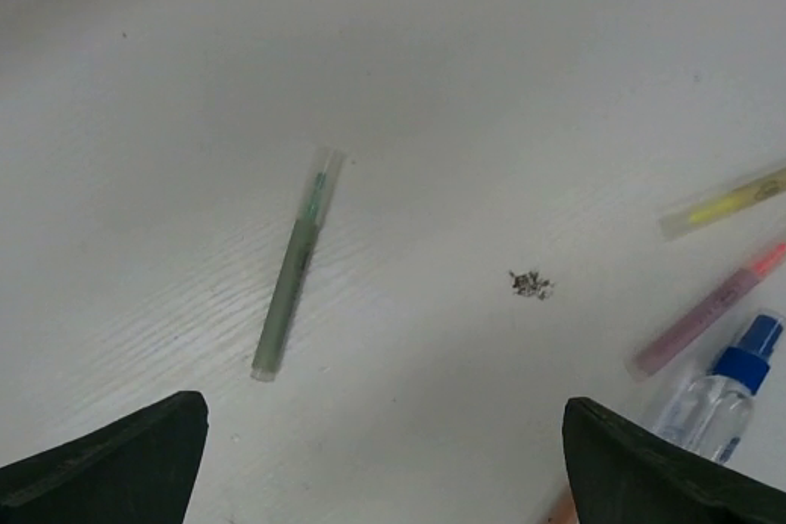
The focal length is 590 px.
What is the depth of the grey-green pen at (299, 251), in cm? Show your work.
Real span ~ 11.9 cm
Opposite edges: (260, 379), (331, 150)
Apparent span = sqrt((331 - 260)**2 + (379 - 150)**2) = 240 px
Distance = focal length * real span / apparent span = 590 * 11.9 / 240 = 29.3 cm
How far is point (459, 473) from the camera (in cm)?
30.3
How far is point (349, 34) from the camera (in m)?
0.29
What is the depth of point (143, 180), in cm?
28.7
